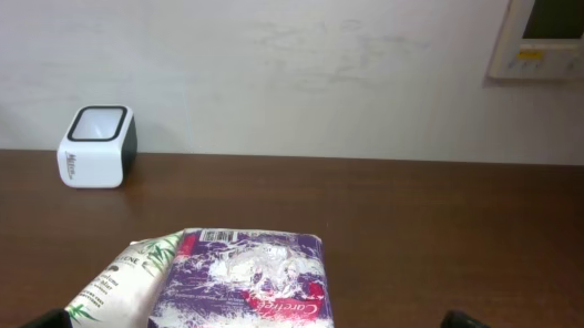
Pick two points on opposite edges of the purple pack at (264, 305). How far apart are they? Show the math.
Physical size ≈ 12.1 cm
Endpoints: (157, 299), (330, 309)
Apparent size = √((330 - 157)² + (309 - 299)²) = 173 px
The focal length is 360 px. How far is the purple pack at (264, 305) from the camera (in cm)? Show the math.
Depth = focal length × physical size / apparent size = 360 × 12.1 / 173 = 25.2 cm
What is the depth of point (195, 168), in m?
0.584
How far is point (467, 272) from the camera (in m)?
0.374
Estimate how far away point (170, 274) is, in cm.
27.8
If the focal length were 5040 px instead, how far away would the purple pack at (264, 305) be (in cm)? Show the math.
Depth = focal length × physical size / apparent size = 5040 × 12.1 / 173 = 352.5 cm
